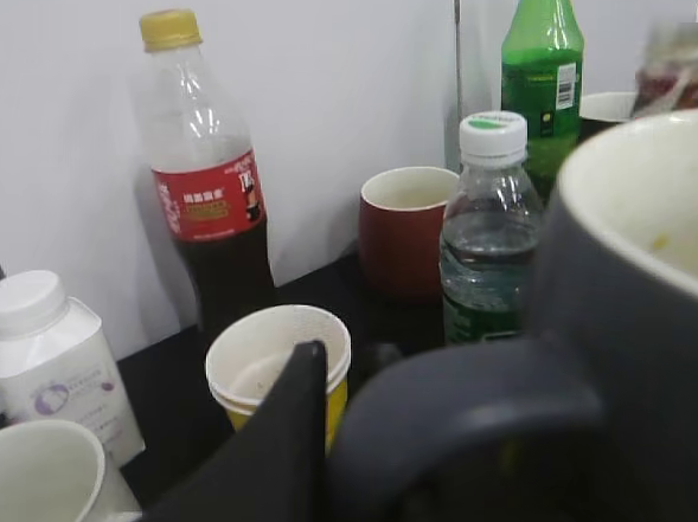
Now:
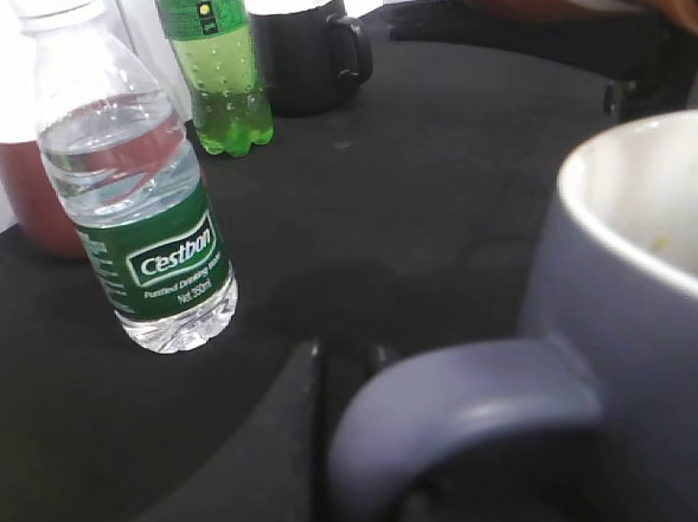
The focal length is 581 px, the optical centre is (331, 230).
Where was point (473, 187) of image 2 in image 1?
out of view
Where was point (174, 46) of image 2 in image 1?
hidden
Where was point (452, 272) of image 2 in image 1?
out of view
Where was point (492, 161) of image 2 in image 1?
out of view
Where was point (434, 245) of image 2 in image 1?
out of view
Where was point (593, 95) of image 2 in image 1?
out of view
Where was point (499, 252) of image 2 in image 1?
out of view
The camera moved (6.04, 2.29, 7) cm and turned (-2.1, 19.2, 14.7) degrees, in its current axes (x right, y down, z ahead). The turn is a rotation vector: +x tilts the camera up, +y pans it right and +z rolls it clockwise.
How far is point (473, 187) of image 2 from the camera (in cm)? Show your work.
In image 1: out of view, so can't triangulate
Depth ≈ 34.4 cm
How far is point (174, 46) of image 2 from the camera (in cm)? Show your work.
In image 1: hidden, so can't triangulate
Depth ≈ 37.8 cm
